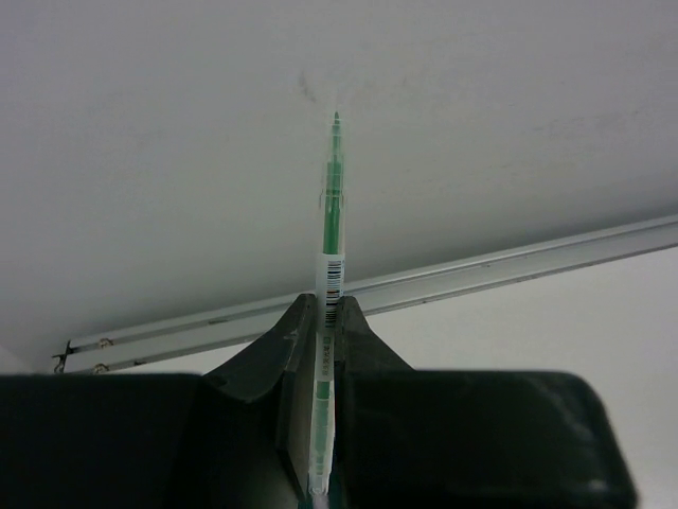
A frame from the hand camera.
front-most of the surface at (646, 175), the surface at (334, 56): the surface at (334, 56)
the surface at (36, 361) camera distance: 46.8 cm
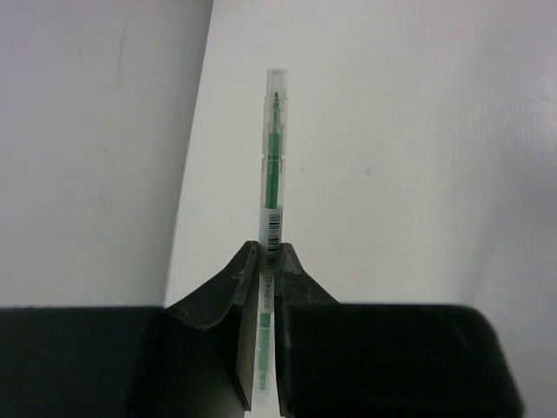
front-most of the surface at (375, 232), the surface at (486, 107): the surface at (486, 107)
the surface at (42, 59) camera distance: 58.6 cm
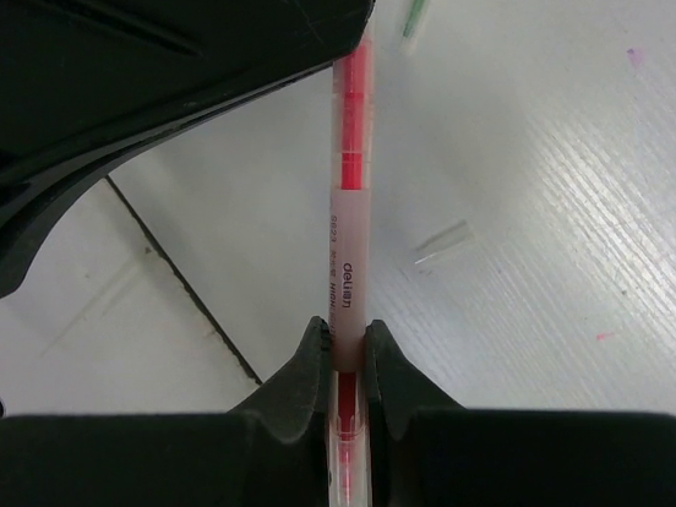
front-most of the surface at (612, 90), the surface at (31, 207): the surface at (31, 207)
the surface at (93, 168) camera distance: 11.6 cm
